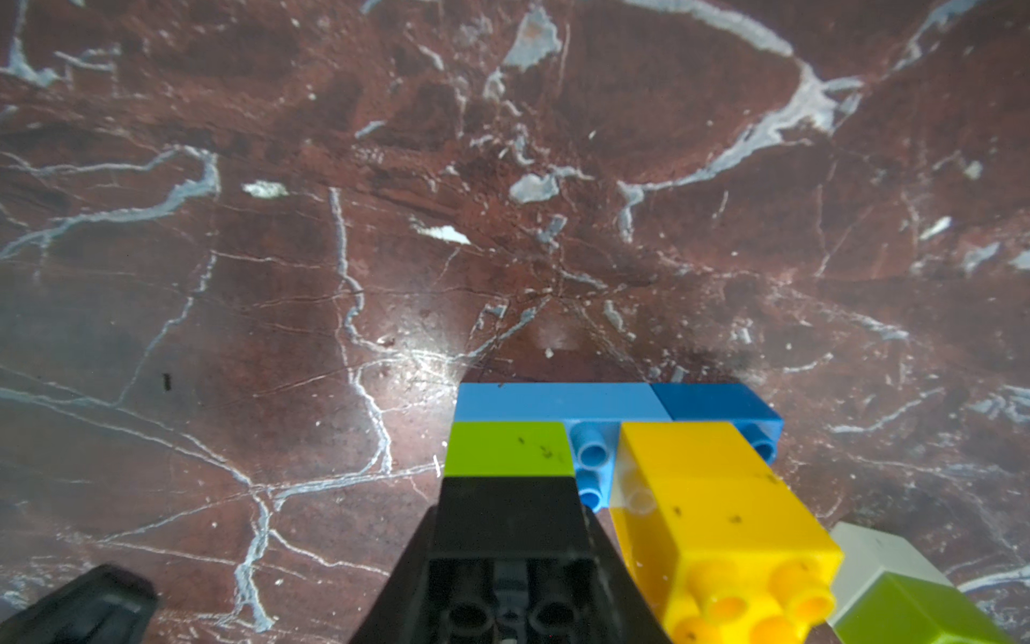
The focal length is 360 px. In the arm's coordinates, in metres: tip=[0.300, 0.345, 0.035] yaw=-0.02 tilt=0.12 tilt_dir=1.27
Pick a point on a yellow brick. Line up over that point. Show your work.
Yellow brick: pixel (731, 557)
Going straight down, the gripper lands at: (509, 523)
Offset right in the picture ≈ 0.042 m
Offset up in the picture ≈ 0.017 m, after correcting for the viewing angle (in raw pixels, the point is below the landing spot)
Picture right, in the arm's axes = (cos(yaw), sin(yaw)) = (cos(-0.02), sin(-0.02)) = (1.000, -0.020)
Picture up, in the arm's axes = (-sin(yaw), cos(yaw)) = (0.020, 1.000)
Move = offset right × picture right + offset up × picture up = 0.042 × (1.000, -0.020) + 0.017 × (0.020, 1.000) = (0.042, 0.016) m
Target = tip + move = (0.300, 0.345) + (0.042, 0.016) = (0.342, 0.361) m
Length of the move = √(0.042² + 0.016²) = 0.045 m
Lined up to begin with (within 0.02 m)? 0.045 ≥ 0.02, so no
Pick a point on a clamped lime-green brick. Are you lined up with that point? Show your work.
Clamped lime-green brick: pixel (488, 448)
Going straight down, the gripper lands at: (509, 523)
Offset right in the picture ≈ -0.005 m
Offset up in the picture ≈ 0.019 m
Picture right, in the arm's axes = (cos(yaw), sin(yaw)) = (cos(-0.02), sin(-0.02)) = (1.000, -0.020)
Picture up, in the arm's axes = (-sin(yaw), cos(yaw)) = (0.020, 1.000)
Move = offset right × picture right + offset up × picture up = -0.005 × (1.000, -0.020) + 0.019 × (0.020, 1.000) = (-0.005, 0.019) m
Target = tip + move = (0.300, 0.345) + (-0.005, 0.019) = (0.295, 0.364) m
Length of the move = √((-0.005)² + 0.019²) = 0.01965 m
Lined up (within 0.02 m)? 0.01965 < 0.02, so yes
